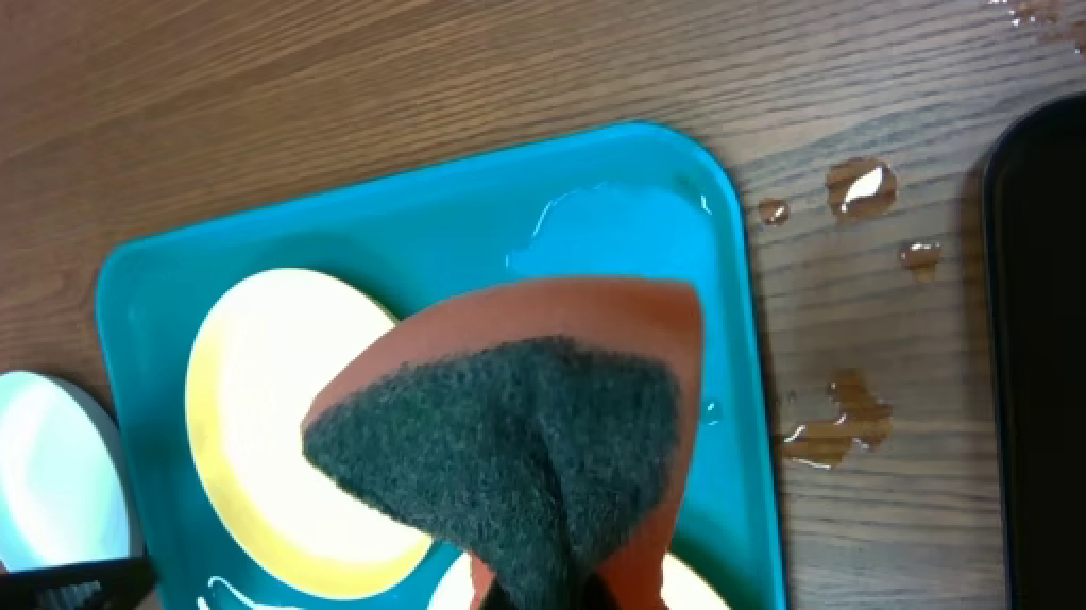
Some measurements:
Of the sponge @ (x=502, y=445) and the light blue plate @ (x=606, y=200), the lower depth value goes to the sponge.
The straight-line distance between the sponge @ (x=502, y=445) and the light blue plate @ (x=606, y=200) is 23.7 cm.
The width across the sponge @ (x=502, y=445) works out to 3.6 cm.
